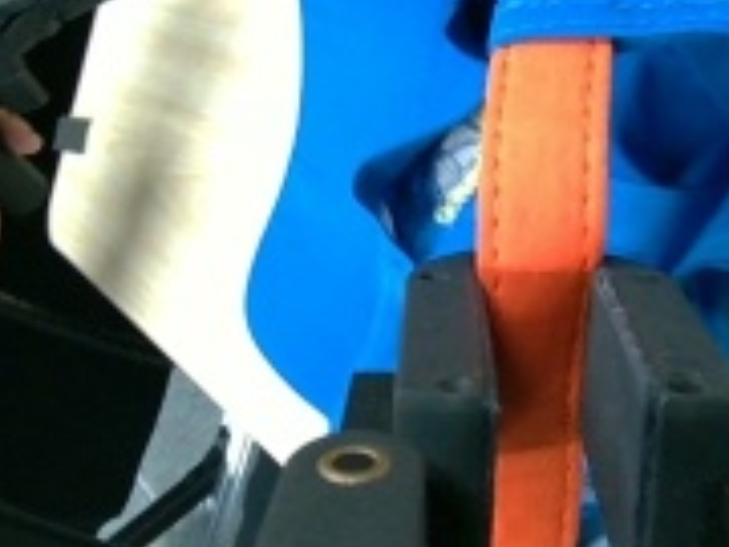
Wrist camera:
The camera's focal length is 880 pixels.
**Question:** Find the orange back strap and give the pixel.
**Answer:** (544, 172)

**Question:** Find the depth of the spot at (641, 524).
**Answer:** 7.7 centimetres.

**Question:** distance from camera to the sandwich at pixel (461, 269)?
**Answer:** No sandwich visible.

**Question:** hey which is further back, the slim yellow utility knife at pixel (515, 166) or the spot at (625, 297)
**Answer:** Not in this picture.

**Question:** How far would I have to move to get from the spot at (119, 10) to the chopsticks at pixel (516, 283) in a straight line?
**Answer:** Chopsticks not visible.

